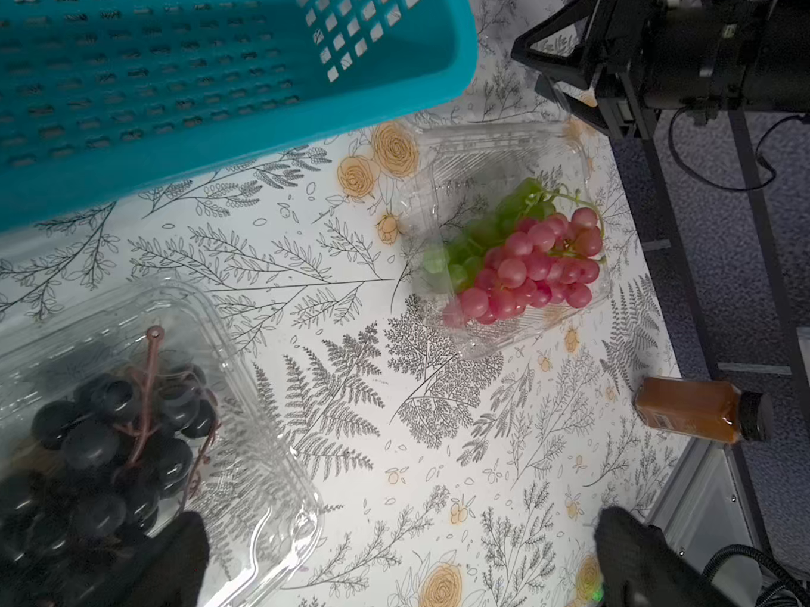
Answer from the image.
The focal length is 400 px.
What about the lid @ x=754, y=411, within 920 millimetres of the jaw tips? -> yes
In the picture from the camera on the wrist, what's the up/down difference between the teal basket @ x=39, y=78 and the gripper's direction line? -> 89 millimetres up
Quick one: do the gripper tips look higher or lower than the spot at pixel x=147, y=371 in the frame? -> lower
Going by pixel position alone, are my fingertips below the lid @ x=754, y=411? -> yes
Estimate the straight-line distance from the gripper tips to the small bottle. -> 419 millimetres
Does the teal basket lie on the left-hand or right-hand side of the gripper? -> left
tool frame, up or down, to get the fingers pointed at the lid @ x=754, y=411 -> down
